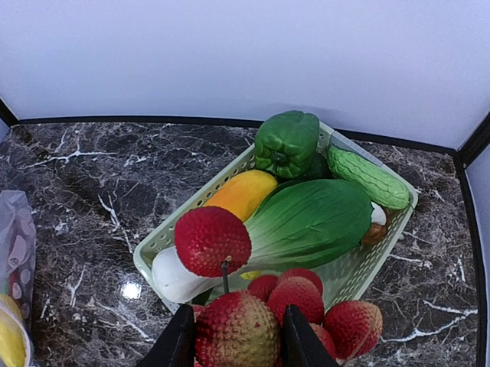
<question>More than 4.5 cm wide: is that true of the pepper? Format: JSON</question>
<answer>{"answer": true}</answer>
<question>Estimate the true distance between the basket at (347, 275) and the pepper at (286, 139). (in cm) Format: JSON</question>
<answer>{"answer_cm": 19.5}</answer>
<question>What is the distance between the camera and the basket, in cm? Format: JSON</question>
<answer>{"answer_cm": 31.1}</answer>
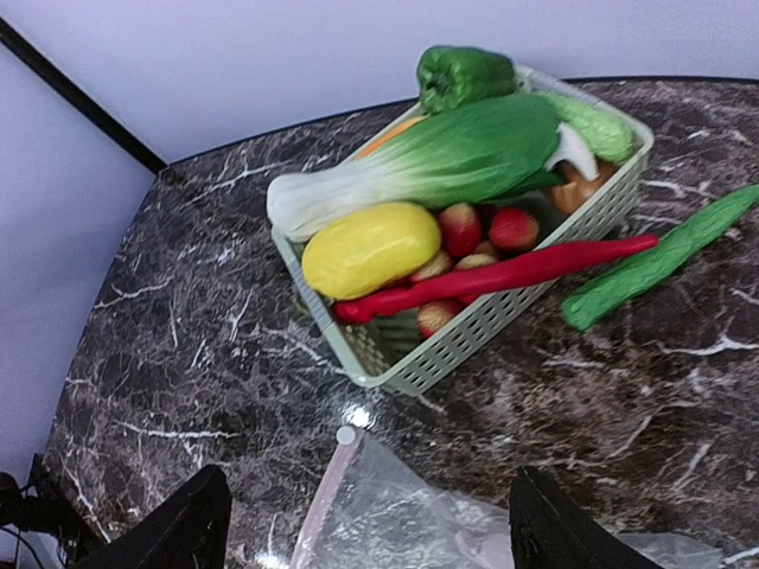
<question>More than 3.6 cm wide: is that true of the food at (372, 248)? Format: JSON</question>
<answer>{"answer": true}</answer>
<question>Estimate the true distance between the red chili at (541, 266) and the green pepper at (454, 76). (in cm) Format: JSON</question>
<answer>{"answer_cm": 18.8}</answer>
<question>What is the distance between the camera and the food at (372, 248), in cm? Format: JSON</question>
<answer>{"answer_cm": 27.0}</answer>
